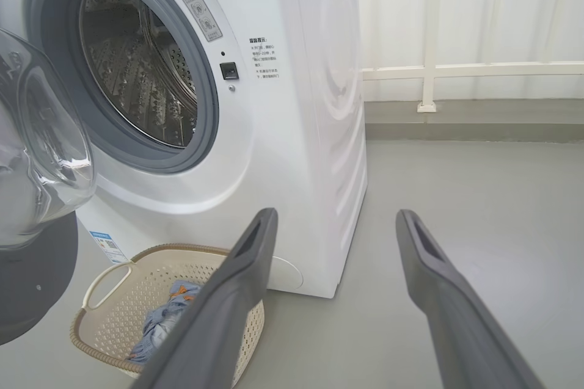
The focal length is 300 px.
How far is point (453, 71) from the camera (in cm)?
114.7
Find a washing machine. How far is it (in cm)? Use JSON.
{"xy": [196, 39], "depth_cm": 38.7}
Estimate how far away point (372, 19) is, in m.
1.156
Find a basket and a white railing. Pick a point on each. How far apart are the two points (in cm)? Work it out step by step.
Basket: at (106, 327), depth ≈ 53.6 cm
White railing: at (429, 72), depth ≈ 116.0 cm
Difference in the image plane ≈ 107.6 cm
Depth difference = 116.0 - 53.6 = 62.4 cm
Straight-line distance = √(difference in the image plane² + depth difference²) = √(107.6² + 62.4²) = 124.4 cm
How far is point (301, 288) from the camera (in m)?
0.608
